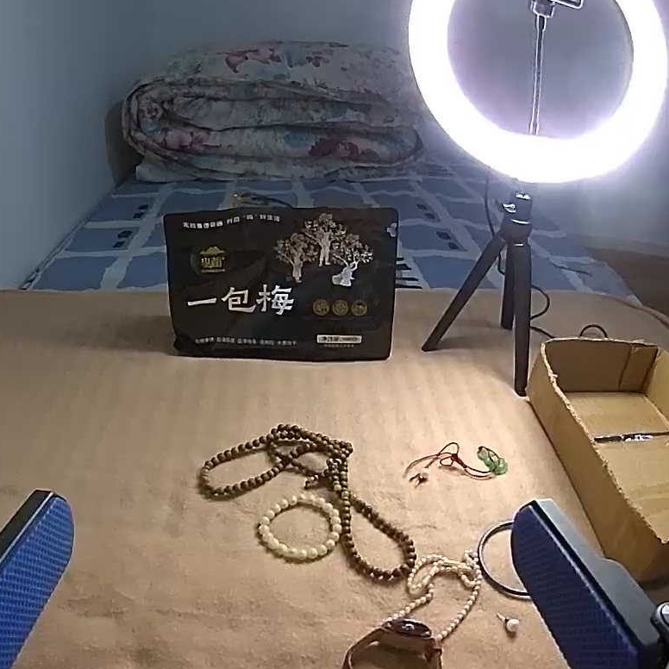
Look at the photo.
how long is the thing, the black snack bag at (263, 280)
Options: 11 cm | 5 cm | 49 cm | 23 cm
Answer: 23 cm
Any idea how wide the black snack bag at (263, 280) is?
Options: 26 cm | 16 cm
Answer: 16 cm
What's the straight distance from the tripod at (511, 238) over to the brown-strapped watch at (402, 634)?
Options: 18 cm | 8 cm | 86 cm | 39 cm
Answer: 39 cm
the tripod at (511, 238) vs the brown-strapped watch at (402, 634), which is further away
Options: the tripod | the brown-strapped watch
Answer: the tripod
